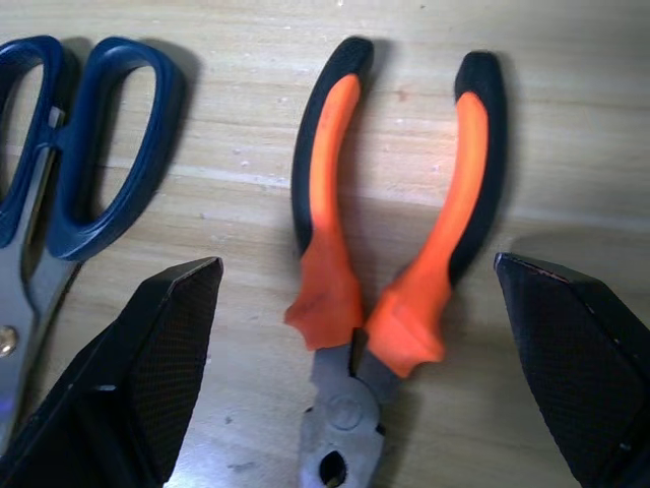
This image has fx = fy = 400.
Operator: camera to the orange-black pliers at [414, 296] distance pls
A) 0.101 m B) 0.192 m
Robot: A
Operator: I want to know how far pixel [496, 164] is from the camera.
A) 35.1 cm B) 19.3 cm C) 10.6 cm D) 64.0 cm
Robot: C
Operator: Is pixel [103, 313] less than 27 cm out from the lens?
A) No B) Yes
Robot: B
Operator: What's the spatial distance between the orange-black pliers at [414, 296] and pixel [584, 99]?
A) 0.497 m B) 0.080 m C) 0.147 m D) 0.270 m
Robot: B
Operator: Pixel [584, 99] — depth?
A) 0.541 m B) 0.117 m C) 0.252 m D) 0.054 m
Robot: B
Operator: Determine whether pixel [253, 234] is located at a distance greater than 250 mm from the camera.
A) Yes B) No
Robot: B
